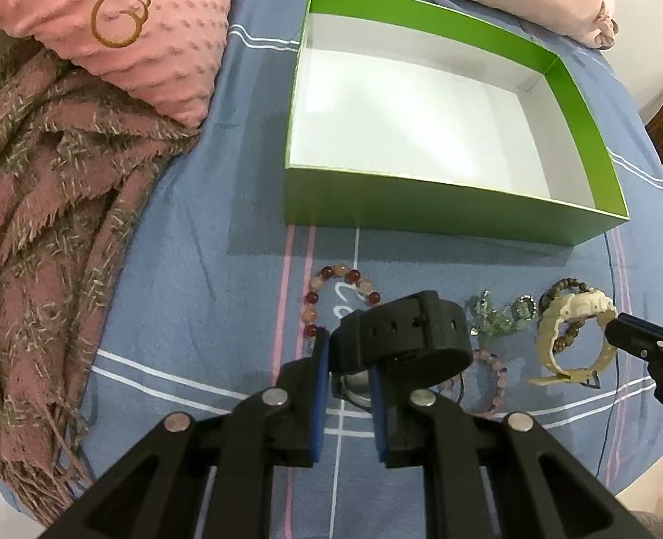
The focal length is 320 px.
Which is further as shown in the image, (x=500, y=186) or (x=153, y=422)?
(x=500, y=186)

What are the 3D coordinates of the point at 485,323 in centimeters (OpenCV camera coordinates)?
(11.2, 4.1, 21.2)

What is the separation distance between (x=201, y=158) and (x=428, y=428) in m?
0.226

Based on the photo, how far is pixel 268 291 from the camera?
20.3 cm

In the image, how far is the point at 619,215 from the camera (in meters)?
0.175

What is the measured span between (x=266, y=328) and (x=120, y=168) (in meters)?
0.151

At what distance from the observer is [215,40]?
20.1 centimetres

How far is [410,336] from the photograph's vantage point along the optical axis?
9.3 centimetres

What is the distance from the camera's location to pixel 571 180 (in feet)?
0.805

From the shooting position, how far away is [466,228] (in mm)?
218

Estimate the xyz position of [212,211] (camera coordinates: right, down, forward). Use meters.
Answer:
(-0.083, -0.040, 0.210)

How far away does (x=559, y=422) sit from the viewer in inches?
7.99

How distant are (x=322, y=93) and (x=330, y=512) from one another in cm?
32.4

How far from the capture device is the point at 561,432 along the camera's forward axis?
7.87 inches

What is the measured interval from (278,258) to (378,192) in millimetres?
80

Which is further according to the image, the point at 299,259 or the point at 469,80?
the point at 469,80

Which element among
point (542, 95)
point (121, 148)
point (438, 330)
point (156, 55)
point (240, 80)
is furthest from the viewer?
point (542, 95)

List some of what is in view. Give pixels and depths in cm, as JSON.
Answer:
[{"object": "black watch", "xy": [399, 339], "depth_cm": 9.4}, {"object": "blue striped bedsheet", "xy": [201, 258], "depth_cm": 20.1}]
